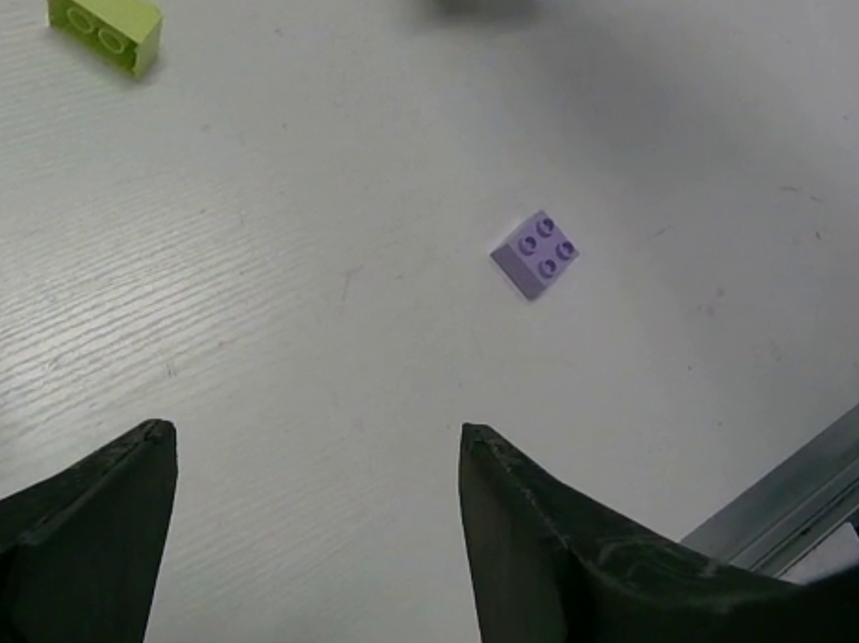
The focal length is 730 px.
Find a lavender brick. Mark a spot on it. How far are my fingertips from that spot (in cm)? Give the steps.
Where the fingertips would meet: pixel (314, 439), depth: about 14.9 cm
Lavender brick: pixel (537, 252), depth: about 38.1 cm
Ahead = object depth - fingertip depth = 38.1 - 14.9 = 23.2 cm
Right of the fingertips: about 10.8 cm
Down from the fingertips: about -7.1 cm
Distance = sqrt(ahead^2 + right^2 + down^2) = sqrt(23.2^2 + 10.8^2 + (-7.1)^2) = 26.6 cm
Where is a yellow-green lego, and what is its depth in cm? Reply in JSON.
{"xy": [97, 8], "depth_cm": 31.9}
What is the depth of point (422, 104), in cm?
39.9
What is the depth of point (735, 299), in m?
0.443
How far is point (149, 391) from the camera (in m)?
0.324
